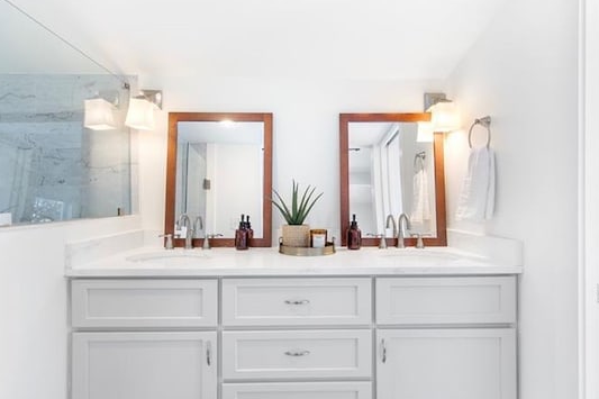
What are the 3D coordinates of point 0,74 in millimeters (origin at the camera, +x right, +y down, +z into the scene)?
(-1037, -433, 1304)

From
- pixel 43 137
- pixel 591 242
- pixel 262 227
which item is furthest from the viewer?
pixel 262 227

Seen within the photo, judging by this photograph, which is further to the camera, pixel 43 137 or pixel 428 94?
pixel 428 94

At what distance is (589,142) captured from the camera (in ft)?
4.07

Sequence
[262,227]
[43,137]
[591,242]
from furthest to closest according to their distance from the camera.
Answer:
1. [262,227]
2. [43,137]
3. [591,242]

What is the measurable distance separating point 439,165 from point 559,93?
0.92 meters

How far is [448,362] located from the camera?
1.57 metres

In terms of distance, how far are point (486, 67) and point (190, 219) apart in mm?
1742

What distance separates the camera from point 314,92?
7.40ft

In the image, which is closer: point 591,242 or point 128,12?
point 591,242

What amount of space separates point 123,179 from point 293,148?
0.98 m

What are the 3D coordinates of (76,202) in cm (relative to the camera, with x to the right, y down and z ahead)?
(-101, 1, 170)

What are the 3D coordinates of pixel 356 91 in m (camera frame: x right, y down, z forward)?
(0.34, -0.65, 2.26)

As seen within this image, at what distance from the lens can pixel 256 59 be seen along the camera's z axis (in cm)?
210

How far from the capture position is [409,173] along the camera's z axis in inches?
87.4

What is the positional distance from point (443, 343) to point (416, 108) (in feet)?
4.41

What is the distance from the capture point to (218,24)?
1.86 metres

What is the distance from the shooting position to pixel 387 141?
7.41 ft

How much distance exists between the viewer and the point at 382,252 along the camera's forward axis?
2.08m

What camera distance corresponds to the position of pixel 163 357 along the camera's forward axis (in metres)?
1.54

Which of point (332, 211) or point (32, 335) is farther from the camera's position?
point (332, 211)

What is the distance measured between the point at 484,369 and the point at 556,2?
143 cm

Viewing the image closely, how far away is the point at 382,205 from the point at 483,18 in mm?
1056
